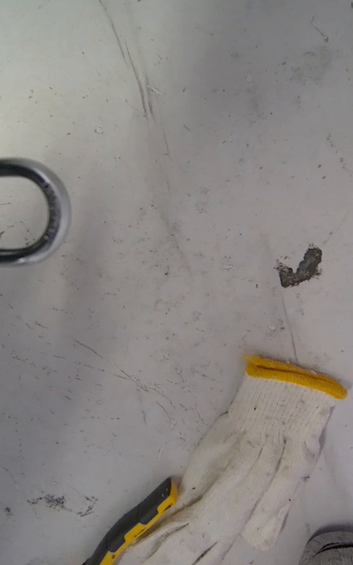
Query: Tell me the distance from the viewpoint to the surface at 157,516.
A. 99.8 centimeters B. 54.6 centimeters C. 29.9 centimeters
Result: C.
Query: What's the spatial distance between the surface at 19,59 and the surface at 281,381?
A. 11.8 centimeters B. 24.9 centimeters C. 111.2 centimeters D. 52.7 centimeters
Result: B.
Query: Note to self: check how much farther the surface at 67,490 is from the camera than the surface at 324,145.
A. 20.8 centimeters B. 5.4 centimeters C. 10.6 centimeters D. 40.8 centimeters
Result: C.
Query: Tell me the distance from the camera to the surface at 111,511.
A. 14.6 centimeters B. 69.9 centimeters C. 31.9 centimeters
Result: C.
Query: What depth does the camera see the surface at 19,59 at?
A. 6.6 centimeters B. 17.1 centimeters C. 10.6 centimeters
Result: B.
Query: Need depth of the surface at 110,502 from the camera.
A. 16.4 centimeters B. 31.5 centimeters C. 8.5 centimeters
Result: B.
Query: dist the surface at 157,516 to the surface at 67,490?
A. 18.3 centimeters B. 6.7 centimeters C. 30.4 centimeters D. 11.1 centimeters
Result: B.
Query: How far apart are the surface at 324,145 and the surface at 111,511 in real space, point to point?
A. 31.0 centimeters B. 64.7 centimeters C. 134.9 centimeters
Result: A.
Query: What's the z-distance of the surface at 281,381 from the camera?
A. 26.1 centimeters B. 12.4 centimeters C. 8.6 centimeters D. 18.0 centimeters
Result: A.
